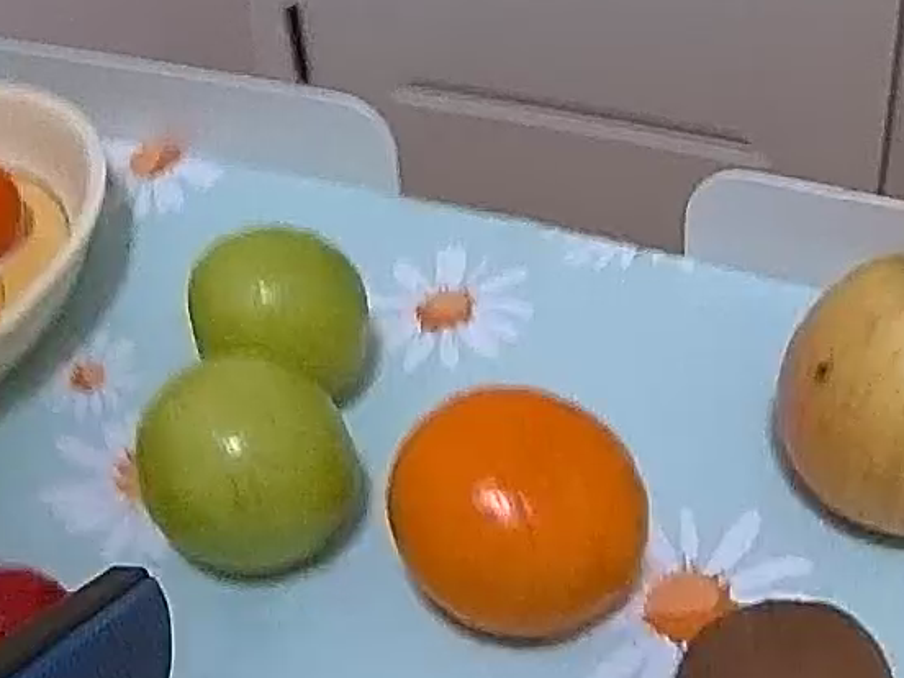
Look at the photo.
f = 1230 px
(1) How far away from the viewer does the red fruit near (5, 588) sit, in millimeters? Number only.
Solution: 278
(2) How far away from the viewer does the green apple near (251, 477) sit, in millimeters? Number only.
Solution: 283
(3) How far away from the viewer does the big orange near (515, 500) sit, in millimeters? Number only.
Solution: 271
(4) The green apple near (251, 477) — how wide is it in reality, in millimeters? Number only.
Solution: 53
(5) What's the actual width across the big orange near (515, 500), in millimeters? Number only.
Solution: 57
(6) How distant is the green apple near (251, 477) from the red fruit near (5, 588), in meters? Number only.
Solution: 0.071
